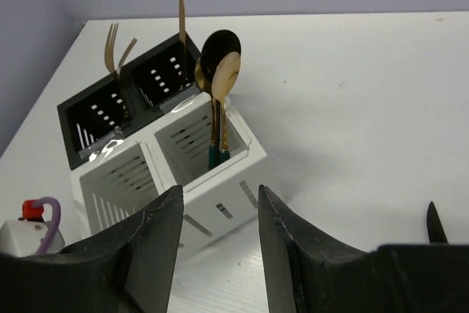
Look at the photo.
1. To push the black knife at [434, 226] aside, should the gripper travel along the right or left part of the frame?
right
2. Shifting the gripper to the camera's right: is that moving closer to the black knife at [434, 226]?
yes
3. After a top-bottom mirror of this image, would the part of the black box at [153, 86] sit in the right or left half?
left
